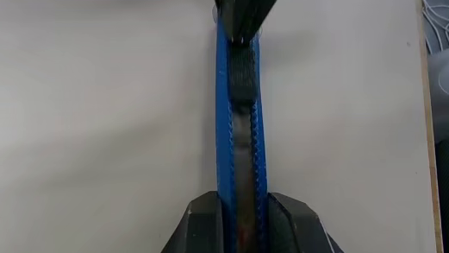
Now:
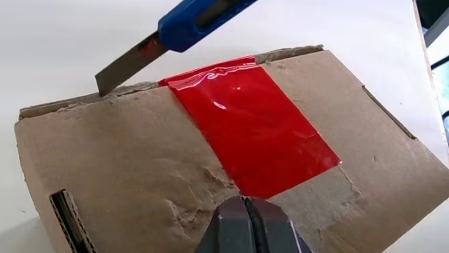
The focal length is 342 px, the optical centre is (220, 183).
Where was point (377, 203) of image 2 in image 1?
out of view
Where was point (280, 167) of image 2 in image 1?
out of view
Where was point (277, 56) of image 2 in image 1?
out of view
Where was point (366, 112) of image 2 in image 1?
out of view
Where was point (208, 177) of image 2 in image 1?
out of view
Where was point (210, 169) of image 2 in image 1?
out of view
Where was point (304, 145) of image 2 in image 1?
out of view
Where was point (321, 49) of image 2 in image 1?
out of view
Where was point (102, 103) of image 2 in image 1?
out of view
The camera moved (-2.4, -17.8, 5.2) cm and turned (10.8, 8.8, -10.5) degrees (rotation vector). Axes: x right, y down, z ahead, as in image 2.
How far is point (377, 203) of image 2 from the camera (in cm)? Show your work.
In image 1: out of view, so can't triangulate
Depth by eye ≈ 12.7 cm
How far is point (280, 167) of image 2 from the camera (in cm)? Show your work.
In image 1: out of view, so can't triangulate
Depth by eye ≈ 12.4 cm
